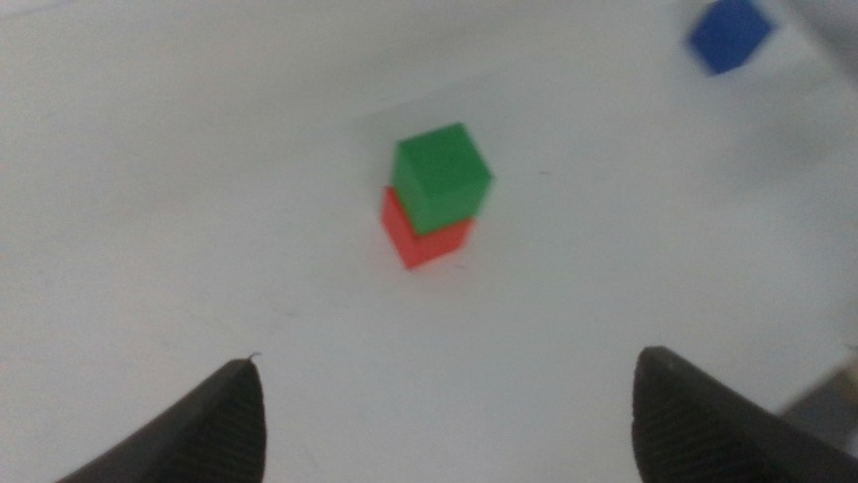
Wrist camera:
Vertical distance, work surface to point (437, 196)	9.6 centimetres
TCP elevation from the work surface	30.5 centimetres
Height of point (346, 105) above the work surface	0.0 centimetres
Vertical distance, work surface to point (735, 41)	2.5 centimetres
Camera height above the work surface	42.3 centimetres
